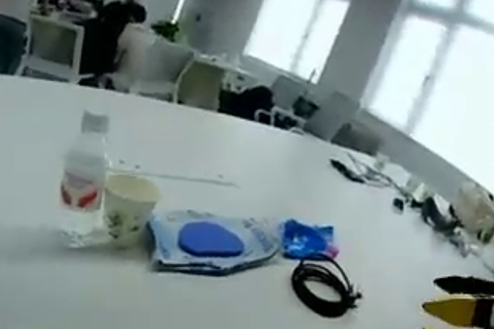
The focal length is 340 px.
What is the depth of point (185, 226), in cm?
51.1
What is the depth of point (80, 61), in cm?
195.3
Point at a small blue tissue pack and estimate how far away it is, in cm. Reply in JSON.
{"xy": [192, 240], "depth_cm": 48.7}
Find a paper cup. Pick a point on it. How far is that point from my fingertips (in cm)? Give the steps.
Where the fingertips would meet: pixel (207, 325), depth ≈ 12.4 cm
Paper cup: pixel (129, 196), depth ≈ 43.1 cm
Forward = object depth - fingertip depth = 43.1 - 12.4 = 30.7 cm
Right of the fingertips ≈ -10.8 cm
Down from the fingertips ≈ -5.0 cm
Distance = √(forward² + right² + down²) = √(30.7² + (-10.8)² + (-5.0)²) = 32.9 cm
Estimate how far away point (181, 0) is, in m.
5.941
